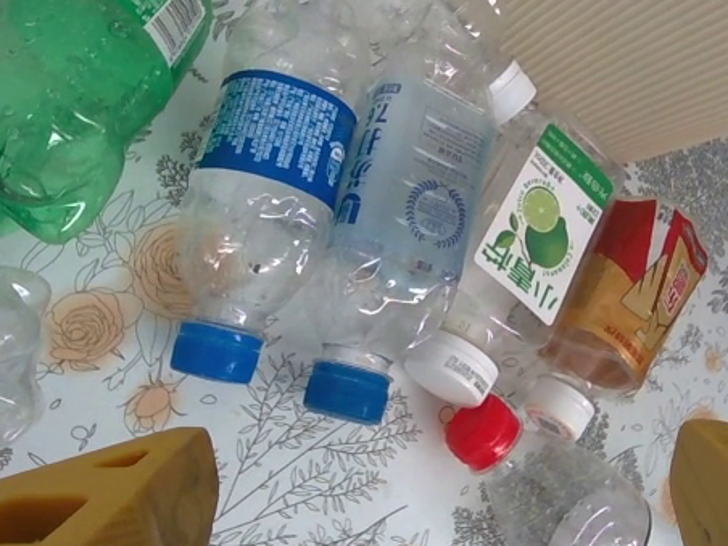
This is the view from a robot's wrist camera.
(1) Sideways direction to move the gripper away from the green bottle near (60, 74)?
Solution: Right
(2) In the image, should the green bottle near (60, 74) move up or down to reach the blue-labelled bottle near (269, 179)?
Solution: Down
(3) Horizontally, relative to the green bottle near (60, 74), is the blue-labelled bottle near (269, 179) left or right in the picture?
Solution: Right
